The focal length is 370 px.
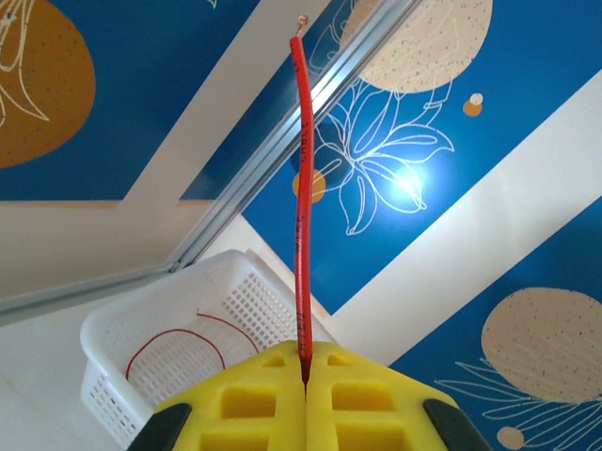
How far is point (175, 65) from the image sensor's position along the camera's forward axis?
0.37 meters

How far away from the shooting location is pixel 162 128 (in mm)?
423

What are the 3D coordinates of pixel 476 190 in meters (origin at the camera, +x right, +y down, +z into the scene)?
(0.261, -0.052, 0.549)

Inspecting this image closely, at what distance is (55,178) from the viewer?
36.6cm

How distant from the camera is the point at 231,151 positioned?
575mm

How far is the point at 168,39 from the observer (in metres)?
0.34

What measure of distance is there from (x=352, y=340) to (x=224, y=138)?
1.289ft

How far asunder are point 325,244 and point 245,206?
16.8cm

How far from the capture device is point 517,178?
52.8cm

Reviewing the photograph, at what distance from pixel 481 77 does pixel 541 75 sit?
77 millimetres

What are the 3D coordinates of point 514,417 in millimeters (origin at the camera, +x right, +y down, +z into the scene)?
(320, 289, 549)

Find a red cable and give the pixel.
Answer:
[301,207]

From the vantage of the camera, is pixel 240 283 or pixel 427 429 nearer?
pixel 427 429

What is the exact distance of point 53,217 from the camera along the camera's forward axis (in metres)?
0.41

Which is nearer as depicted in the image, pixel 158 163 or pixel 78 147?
pixel 78 147

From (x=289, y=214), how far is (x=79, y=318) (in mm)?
354

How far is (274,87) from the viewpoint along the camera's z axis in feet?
1.72

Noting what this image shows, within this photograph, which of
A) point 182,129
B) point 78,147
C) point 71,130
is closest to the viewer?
point 71,130
